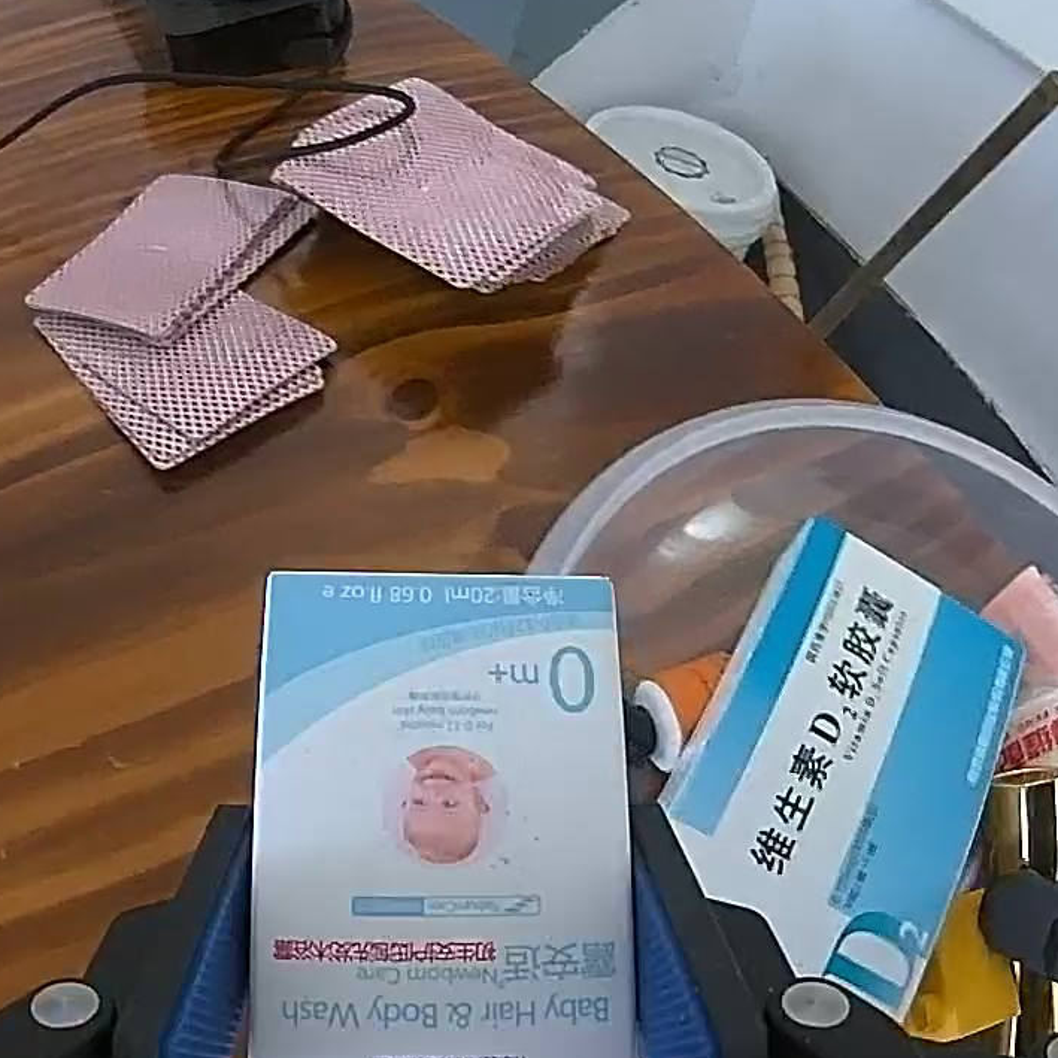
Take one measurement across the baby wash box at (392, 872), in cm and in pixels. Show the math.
True span ≈ 4.4 cm
Edges: (252, 872), (628, 872)
Apparent span = 628 - 252 = 376 px
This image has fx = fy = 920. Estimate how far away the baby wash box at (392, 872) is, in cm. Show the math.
Distance from the camera = focal length × true span / apparent span = 920 × 4.4 / 376 = 10.8 cm
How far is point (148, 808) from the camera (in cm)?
20.3
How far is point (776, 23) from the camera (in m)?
1.127
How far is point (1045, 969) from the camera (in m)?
0.142
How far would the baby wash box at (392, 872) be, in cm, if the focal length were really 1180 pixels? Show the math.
Distance from the camera = focal length × true span / apparent span = 1180 × 4.4 / 376 = 13.8 cm
